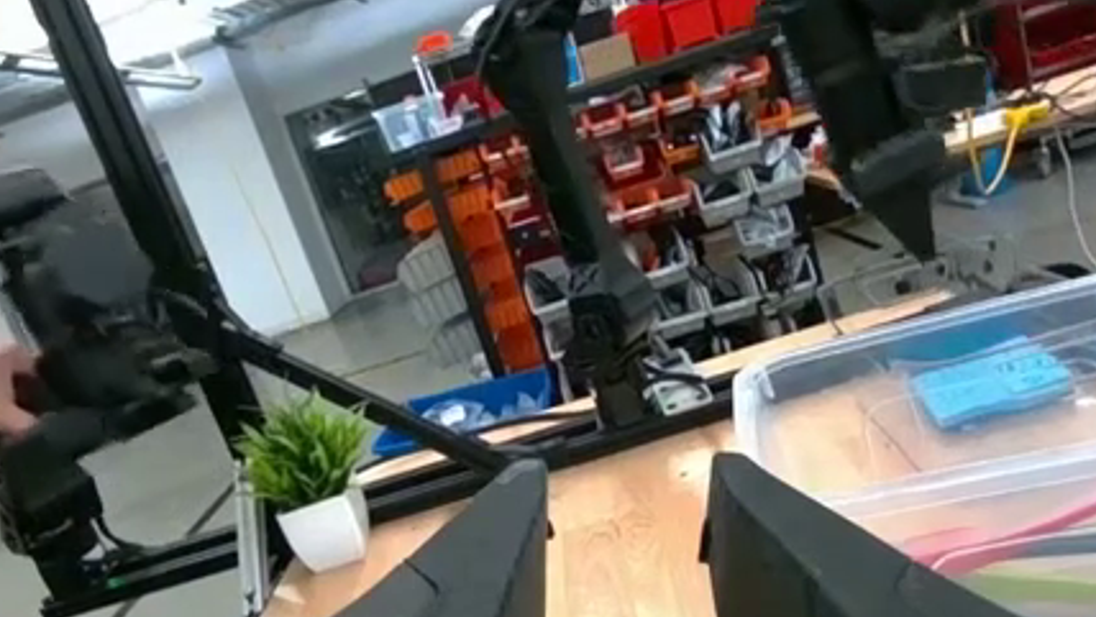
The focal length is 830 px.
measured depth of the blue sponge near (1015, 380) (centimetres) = 45.0
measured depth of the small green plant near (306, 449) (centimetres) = 73.3
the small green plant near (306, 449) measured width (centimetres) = 11.0
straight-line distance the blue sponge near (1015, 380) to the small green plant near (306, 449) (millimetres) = 551
